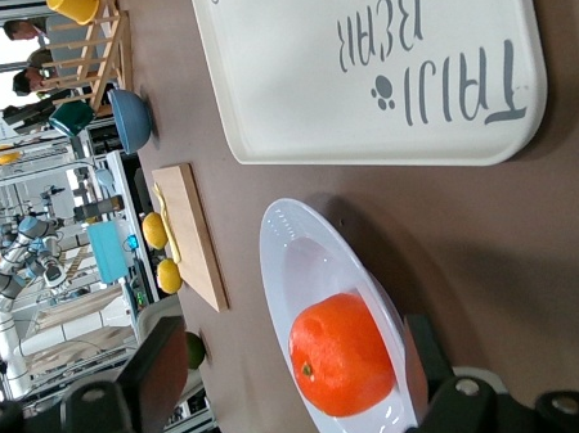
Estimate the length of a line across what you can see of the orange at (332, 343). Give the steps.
Physical size ≈ 7.1 cm
Edge pixels: (316, 303), (359, 411)
Size in pixels = √((359 - 316)² + (411 - 303)²) = 116 px
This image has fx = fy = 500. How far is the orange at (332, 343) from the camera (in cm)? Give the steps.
Distance = focal length × physical size / size in pixels = 500 × 7.1 / 116 = 30.6 cm
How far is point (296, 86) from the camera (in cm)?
36.1
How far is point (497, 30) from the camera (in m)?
0.192
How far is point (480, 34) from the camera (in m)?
0.200
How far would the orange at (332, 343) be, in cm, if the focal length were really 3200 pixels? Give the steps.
Distance = focal length × physical size / size in pixels = 3200 × 7.1 / 116 = 195.9 cm
